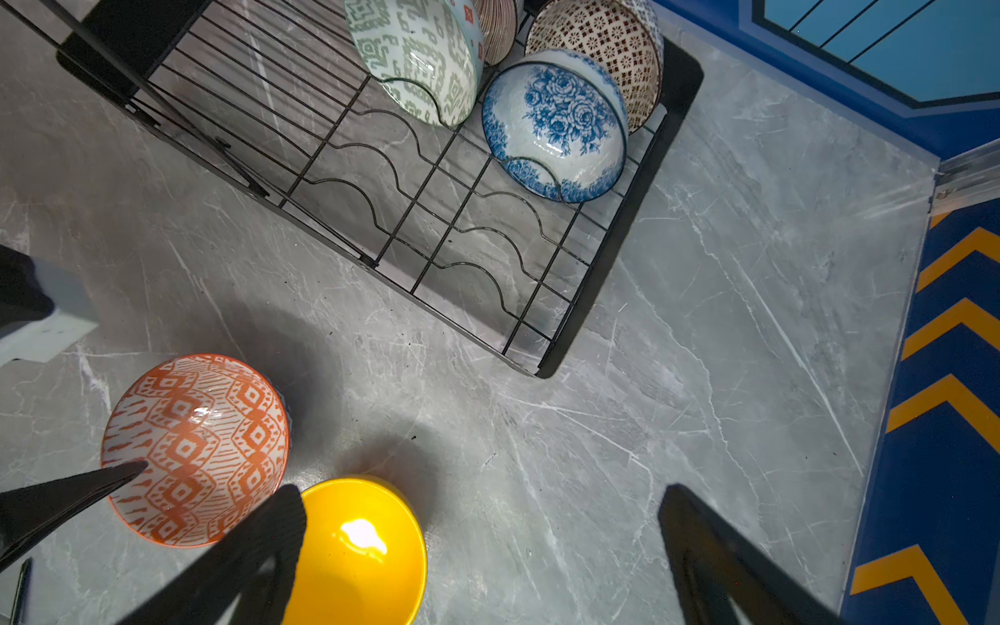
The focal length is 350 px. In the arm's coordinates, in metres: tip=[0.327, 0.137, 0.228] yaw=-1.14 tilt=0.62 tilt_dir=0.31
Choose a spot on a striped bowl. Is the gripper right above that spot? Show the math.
Striped bowl: pixel (495, 26)
Going straight down, the gripper lands at: (462, 402)
Gap right in the image ≈ 0.023 m
Gap up in the image ≈ 0.277 m
Image right, in the arm's axes = (cos(yaw), sin(yaw)) = (cos(-1.14), sin(-1.14)) = (0.418, -0.909)
Image up, in the arm's axes = (-sin(yaw), cos(yaw)) = (0.909, 0.418)
Move = gap right × image right + gap up × image up = 0.023 × (0.418, -0.909) + 0.277 × (0.909, 0.418) = (0.261, 0.095) m
New position = tip + move = (0.327, 0.137) + (0.261, 0.095) = (0.588, 0.232) m
Length of the move = √(0.261² + 0.095²) = 0.278 m
Lined up (within 0.02 m)? 0.278 ≥ 0.02, so no
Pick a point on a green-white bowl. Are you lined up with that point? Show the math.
Green-white bowl: pixel (422, 53)
Going straight down, the gripper lands at: (462, 402)
Gap right in the image ≈ -0.038 m
Gap up in the image ≈ 0.286 m
Image right, in the arm's axes = (cos(yaw), sin(yaw)) = (cos(-1.14), sin(-1.14)) = (0.418, -0.909)
Image up, in the arm's axes = (-sin(yaw), cos(yaw)) = (0.909, 0.418)
Move = gap right × image right + gap up × image up = -0.038 × (0.418, -0.909) + 0.286 × (0.909, 0.418) = (0.244, 0.154) m
New position = tip + move = (0.327, 0.137) + (0.244, 0.154) = (0.571, 0.291) m
Length of the move = √(0.244² + 0.154²) = 0.289 m
Lined up (within 0.02 m)? 0.289 ≥ 0.02, so no
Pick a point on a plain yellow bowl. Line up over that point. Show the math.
Plain yellow bowl: pixel (357, 552)
Going straight down, the gripper lands at: (462, 402)
Gap right in the image ≈ -0.081 m
Gap up in the image ≈ -0.105 m
Image right, in the arm's axes = (cos(yaw), sin(yaw)) = (cos(-1.14), sin(-1.14)) = (0.418, -0.909)
Image up, in the arm's axes = (-sin(yaw), cos(yaw)) = (0.909, 0.418)
Move = gap right × image right + gap up × image up = -0.081 × (0.418, -0.909) + (-0.105) × (0.909, 0.418) = (-0.129, 0.030) m
New position = tip + move = (0.327, 0.137) + (-0.129, 0.030) = (0.198, 0.167) m
Length of the move = √((-0.129)² + 0.030²) = 0.132 m
Lined up to begin with (within 0.02 m)? 0.132 ≥ 0.02, so no
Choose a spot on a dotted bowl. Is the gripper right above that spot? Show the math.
Dotted bowl: pixel (605, 43)
Going straight down, the gripper lands at: (462, 402)
Gap right in the image ≈ 0.098 m
Gap up in the image ≈ 0.242 m
Image right, in the arm's axes = (cos(yaw), sin(yaw)) = (cos(-1.14), sin(-1.14)) = (0.418, -0.909)
Image up, in the arm's axes = (-sin(yaw), cos(yaw)) = (0.909, 0.418)
Move = gap right × image right + gap up × image up = 0.098 × (0.418, -0.909) + 0.242 × (0.909, 0.418) = (0.261, 0.012) m
New position = tip + move = (0.327, 0.137) + (0.261, 0.012) = (0.588, 0.149) m
Length of the move = √(0.261² + 0.012²) = 0.261 m
Lined up (within 0.02 m)? 0.261 ≥ 0.02, so no
